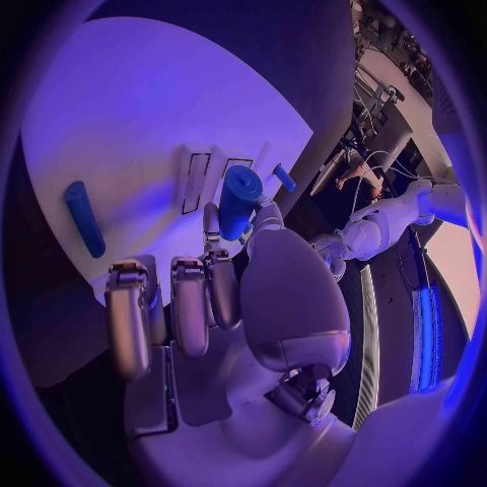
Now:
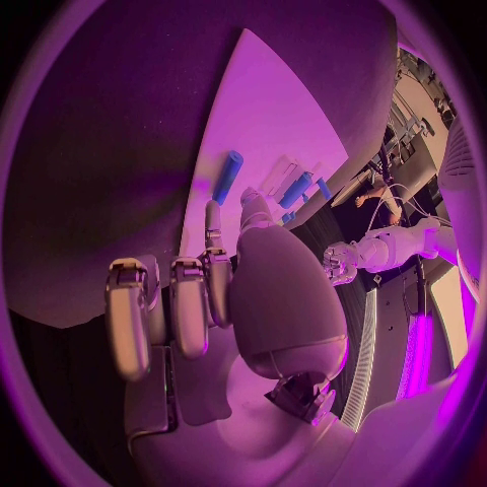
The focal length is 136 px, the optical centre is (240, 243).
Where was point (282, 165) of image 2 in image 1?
[187, 164]
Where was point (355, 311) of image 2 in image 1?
[352, 293]
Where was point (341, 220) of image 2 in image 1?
[323, 208]
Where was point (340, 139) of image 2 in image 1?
[292, 105]
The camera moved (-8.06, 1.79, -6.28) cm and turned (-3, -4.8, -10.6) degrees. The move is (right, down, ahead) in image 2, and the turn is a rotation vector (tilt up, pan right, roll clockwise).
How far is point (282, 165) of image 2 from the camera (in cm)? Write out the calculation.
Same point in image 1: (187, 164)
Lens distortion: too large to triangulate
Depth ≈ 16.4 cm
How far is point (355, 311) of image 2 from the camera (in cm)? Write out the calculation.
Same point in image 1: (352, 293)
Lens distortion: too large to triangulate
Depth ≈ 166.9 cm
